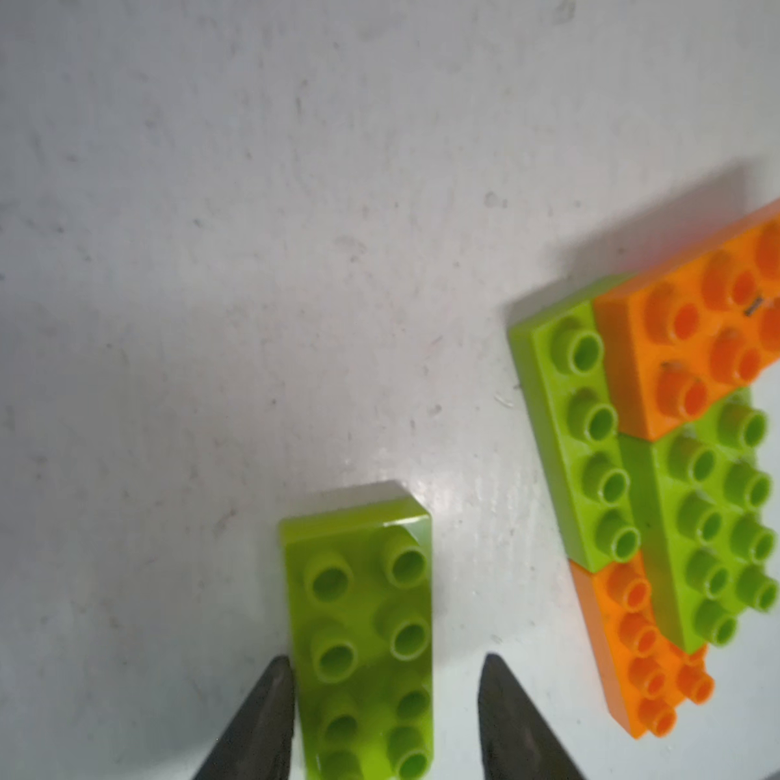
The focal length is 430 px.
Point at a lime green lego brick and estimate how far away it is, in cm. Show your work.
Position in the image: (357, 608)
Opposite edges: (292, 649), (431, 635)
Size in pixels = sqrt((431 - 292)**2 + (649 - 635)**2) = 140 px
Physical size ~ 2.8 cm
Distance from the camera = focal length * physical size / size in pixels = 430 * 2.8 / 140 = 8.6 cm
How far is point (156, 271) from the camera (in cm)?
7.4
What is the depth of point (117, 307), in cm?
7.4
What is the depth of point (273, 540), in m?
0.091
